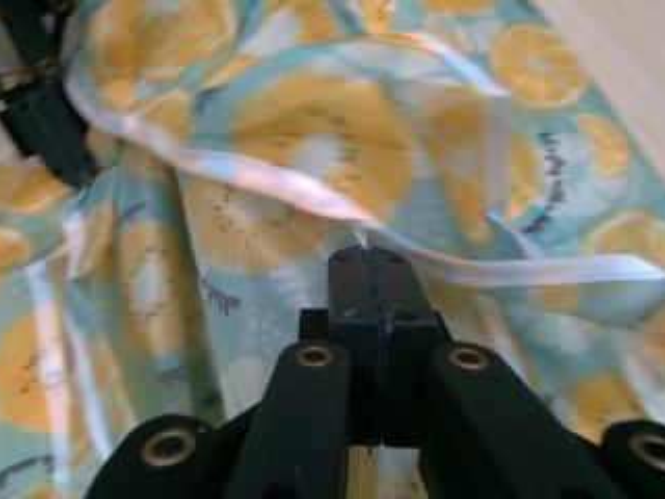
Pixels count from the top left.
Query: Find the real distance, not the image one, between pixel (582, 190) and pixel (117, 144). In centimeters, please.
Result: Measured point to point, pixel (582, 190) and pixel (117, 144) are 20 cm apart.
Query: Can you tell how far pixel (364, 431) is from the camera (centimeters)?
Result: The camera is separated from pixel (364, 431) by 8 cm.
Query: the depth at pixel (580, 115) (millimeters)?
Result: Along the camera's viewing axis, pixel (580, 115) is 215 mm out.
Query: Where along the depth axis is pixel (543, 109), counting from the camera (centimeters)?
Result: The range from the camera to pixel (543, 109) is 22 cm.
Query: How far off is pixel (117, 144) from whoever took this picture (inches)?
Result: The estimated depth of pixel (117, 144) from the camera is 7 in.
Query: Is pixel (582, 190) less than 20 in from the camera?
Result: Yes.
